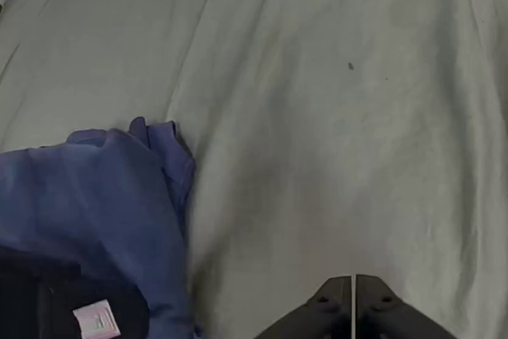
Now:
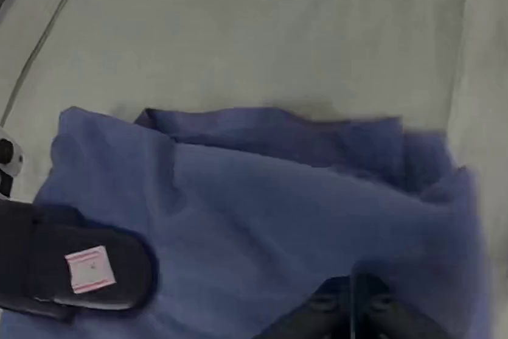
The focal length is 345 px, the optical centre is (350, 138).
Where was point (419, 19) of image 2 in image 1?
[168, 61]
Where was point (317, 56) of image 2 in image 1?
[115, 100]
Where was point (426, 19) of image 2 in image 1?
[171, 60]
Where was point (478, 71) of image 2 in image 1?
[190, 84]
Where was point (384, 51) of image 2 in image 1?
[146, 87]
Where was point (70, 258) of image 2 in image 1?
moved
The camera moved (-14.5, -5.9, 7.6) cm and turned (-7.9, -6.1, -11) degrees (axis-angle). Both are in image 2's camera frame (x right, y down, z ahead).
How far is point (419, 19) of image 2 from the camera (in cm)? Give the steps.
Match in image 1: (168, 61)
Lens distortion: too large to triangulate
Depth ≈ 18.5 cm
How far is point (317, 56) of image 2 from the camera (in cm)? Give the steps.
Match in image 1: (115, 100)
Lens distortion: too large to triangulate
Depth ≈ 19.1 cm
